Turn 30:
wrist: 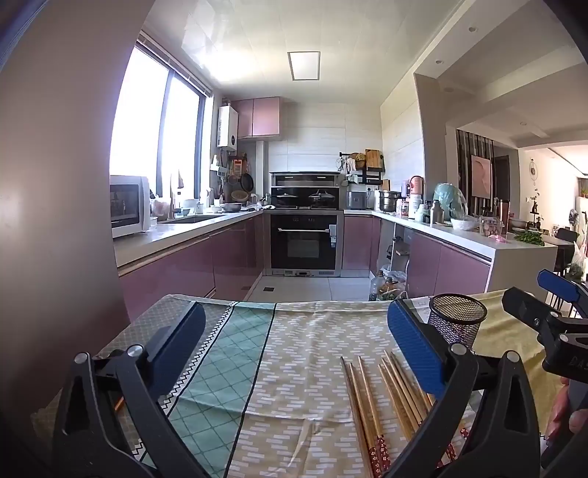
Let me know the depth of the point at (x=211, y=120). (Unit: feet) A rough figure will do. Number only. 7
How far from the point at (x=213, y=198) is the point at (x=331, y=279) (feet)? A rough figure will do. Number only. 5
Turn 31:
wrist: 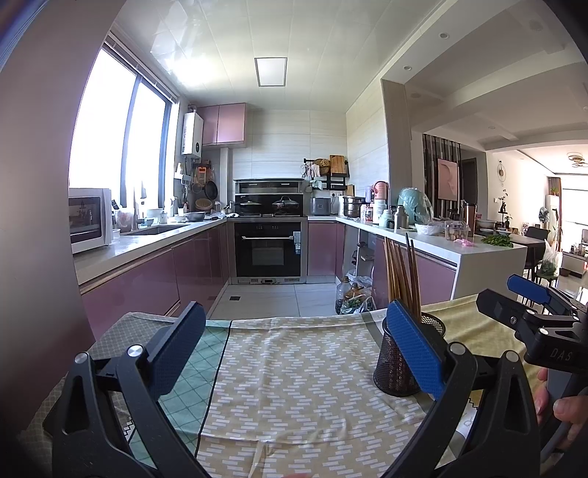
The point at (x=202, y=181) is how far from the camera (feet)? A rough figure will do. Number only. 9
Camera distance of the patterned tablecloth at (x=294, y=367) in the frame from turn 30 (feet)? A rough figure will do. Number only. 1
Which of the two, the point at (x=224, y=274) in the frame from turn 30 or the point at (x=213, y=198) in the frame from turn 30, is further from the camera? point at (x=213, y=198) in the frame from turn 30
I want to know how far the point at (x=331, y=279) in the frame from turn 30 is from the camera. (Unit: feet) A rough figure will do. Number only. 8
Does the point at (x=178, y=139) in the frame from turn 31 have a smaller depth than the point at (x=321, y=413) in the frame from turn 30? nope
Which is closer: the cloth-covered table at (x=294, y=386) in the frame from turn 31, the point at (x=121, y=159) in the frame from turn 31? cloth-covered table at (x=294, y=386) in the frame from turn 31
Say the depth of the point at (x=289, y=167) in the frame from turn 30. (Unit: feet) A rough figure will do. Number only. 10
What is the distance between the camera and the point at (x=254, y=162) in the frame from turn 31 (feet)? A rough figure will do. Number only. 9
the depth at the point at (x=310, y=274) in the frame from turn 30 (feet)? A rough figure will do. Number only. 9
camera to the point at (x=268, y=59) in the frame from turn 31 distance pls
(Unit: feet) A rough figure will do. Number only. 5
